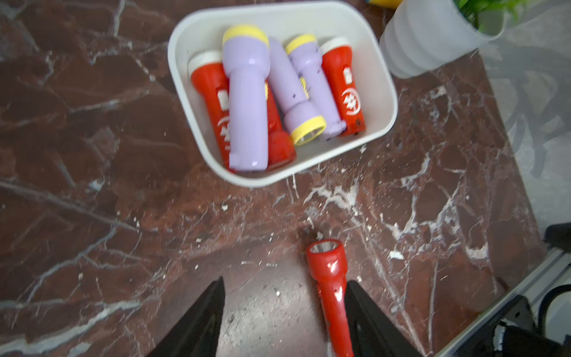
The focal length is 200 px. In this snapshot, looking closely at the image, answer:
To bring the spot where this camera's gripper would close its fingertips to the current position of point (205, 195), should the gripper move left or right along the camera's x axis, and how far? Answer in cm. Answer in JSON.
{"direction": "left", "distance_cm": 8.9}

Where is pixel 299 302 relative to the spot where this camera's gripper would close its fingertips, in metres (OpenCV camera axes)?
(0.019, 0.092, 0.148)

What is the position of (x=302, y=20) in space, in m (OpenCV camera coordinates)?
(0.023, -0.179, 0.242)

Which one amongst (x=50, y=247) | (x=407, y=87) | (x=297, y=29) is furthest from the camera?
(x=407, y=87)

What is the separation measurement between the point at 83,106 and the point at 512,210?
2.379ft

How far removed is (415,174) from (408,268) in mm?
144

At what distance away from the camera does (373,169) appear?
1.021 ft

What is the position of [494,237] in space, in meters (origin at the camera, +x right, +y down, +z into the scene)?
(0.406, 0.109, 0.383)

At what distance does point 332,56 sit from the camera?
0.26 meters

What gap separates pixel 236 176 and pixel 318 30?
0.22 metres

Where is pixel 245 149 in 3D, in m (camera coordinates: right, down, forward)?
(-0.035, -0.024, 0.184)

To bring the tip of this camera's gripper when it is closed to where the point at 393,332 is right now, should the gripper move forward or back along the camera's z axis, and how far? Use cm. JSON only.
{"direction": "back", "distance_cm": 3.2}

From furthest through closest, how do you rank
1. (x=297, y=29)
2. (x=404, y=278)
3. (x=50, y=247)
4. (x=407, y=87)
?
(x=407, y=87) → (x=404, y=278) → (x=297, y=29) → (x=50, y=247)

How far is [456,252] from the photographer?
1.131 feet

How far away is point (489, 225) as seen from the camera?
384 mm

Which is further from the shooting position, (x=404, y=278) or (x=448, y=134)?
(x=448, y=134)

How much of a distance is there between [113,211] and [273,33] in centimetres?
25.4

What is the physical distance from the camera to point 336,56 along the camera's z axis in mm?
261

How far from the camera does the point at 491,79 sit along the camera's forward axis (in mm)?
462

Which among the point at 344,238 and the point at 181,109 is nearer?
the point at 181,109

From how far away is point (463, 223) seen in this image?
1.183 ft

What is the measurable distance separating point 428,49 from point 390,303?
34.4cm

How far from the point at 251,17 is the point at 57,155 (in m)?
0.23

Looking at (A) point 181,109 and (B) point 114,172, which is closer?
(B) point 114,172

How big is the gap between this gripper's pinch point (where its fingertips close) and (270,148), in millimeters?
144

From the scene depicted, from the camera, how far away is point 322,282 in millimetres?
226

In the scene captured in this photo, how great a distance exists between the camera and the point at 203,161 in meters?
0.23
